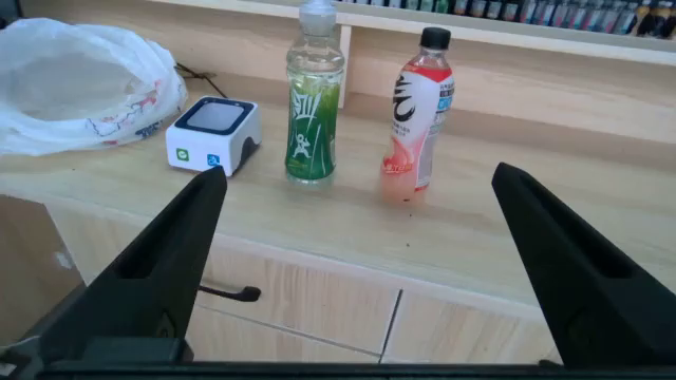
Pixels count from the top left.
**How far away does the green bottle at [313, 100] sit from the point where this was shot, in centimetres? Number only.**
38.8

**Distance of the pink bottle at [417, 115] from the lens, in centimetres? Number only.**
37.0

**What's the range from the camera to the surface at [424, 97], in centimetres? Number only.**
35.5

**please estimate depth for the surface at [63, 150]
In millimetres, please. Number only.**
504

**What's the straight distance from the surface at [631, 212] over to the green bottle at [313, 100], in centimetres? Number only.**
49.5

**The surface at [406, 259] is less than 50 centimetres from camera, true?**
Yes.

